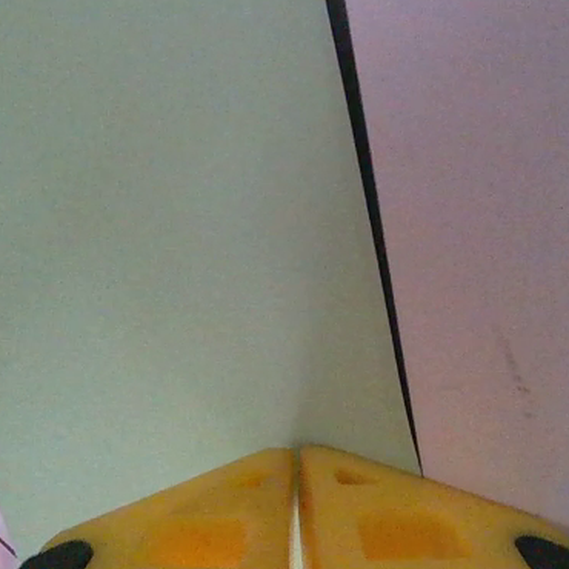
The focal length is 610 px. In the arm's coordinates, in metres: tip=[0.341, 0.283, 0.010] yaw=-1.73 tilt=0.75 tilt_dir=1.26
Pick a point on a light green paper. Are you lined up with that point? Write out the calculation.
Light green paper: pixel (91, 63)
Where the gripper would land, going straight down: (304, 474)
Gap right in the image: about -0.040 m
Gap up in the image: about 0.060 m
Image right, in the arm's axes = (cos(yaw), sin(yaw)) = (cos(-1.73), sin(-1.73)) = (-0.159, -0.987)
Image up, in the arm's axes = (-sin(yaw), cos(yaw)) = (0.987, -0.159)
Move = gap right * image right + gap up * image up = -0.040 * (-0.159, -0.987) + 0.060 * (0.987, -0.159) = (0.066, 0.030) m
Goal = tip + move = (0.341, 0.283) + (0.066, 0.030) = (0.407, 0.313) m
Distance to move = sqrt(0.066^2 + 0.030^2) = 0.072 m
Lined up (within 0.02 m)? 0.072 >= 0.02, so no
